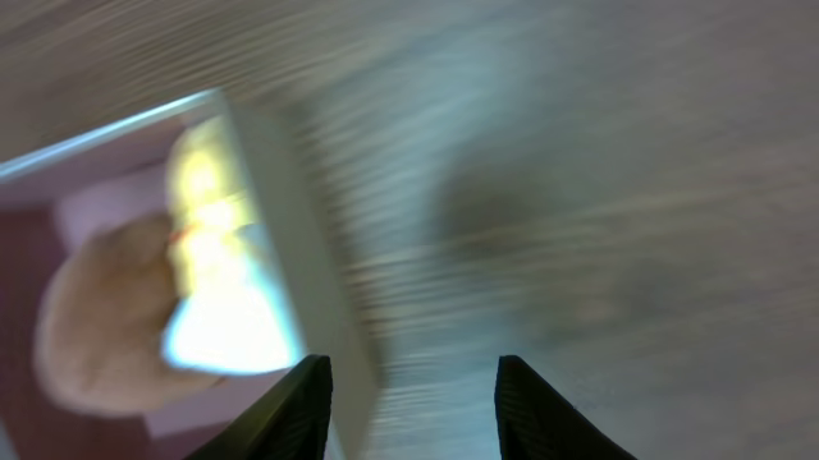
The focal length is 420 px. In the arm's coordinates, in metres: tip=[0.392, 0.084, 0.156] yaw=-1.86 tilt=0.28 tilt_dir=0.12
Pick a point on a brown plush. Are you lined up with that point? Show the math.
Brown plush: at (109, 302)
Going straight down, the gripper lands at: (437, 239)
Offset right in the image: about -0.164 m
Offset up in the image: about -0.025 m
Image right, in the arm's axes = (cos(yaw), sin(yaw)) = (cos(-1.86), sin(-1.86)) = (-0.285, -0.958)
Image up, in the arm's axes = (-sin(yaw), cos(yaw)) = (0.958, -0.285)
Move = offset right * image right + offset up * image up = -0.164 * (-0.285, -0.958) + (-0.025) * (0.958, -0.285) = (0.023, 0.164) m
Target = tip + move = (0.392, 0.084) + (0.023, 0.164) = (0.415, 0.248) m
Length of the move = sqrt(0.023^2 + 0.164^2) = 0.166 m
Lined up (within 0.02 m)? 0.166 >= 0.02, so no
